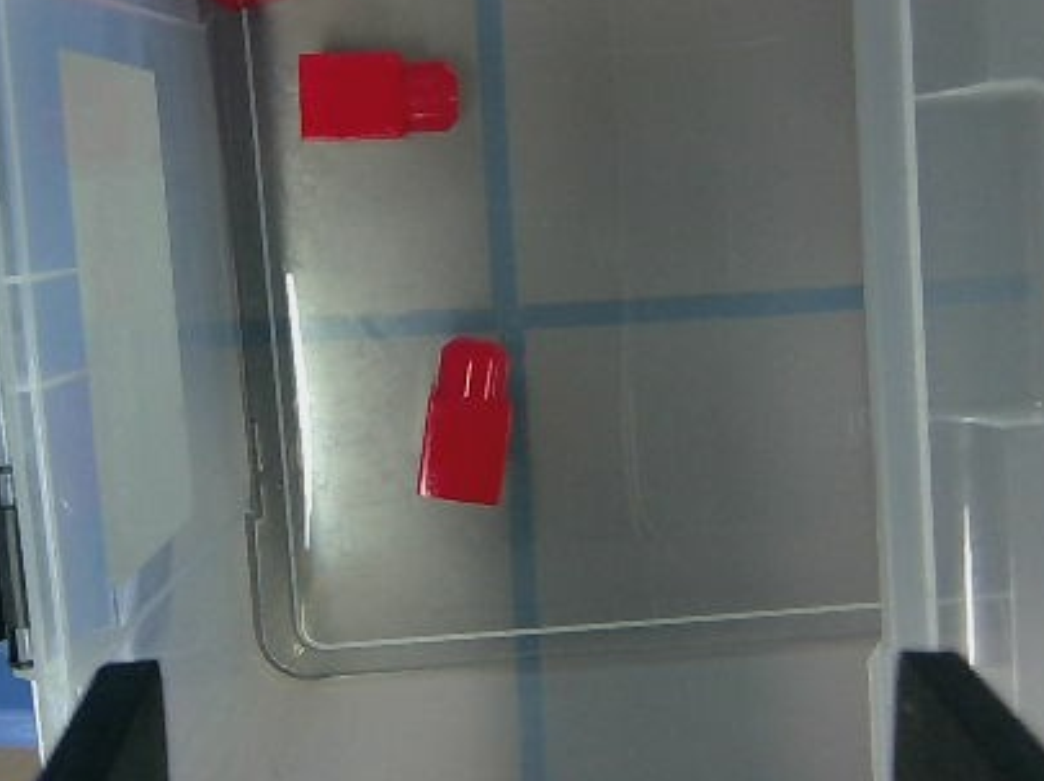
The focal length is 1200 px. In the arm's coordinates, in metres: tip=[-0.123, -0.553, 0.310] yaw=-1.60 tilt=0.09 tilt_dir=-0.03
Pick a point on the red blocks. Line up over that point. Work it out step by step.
Red blocks: at (465, 418)
Going straight down, the gripper lands at: (470, 390)
Offset right in the picture ~ -0.002 m
Offset up in the picture ~ -0.010 m
Picture right, in the arm's axes = (cos(yaw), sin(yaw)) = (cos(-1.60), sin(-1.60)) = (-0.029, -1.000)
Picture up, in the arm's axes = (-sin(yaw), cos(yaw)) = (1.000, -0.029)
Move = offset right * picture right + offset up * picture up = -0.002 * (-0.029, -1.000) + (-0.010) * (1.000, -0.029) = (-0.010, 0.002) m
Target = tip + move = (-0.123, -0.553) + (-0.010, 0.002) = (-0.133, -0.551) m
Length of the move = sqrt((-0.010)**2 + 0.002**2) = 0.010 m
Lined up before moving (within 0.02 m)? 0.010 < 0.02, so yes
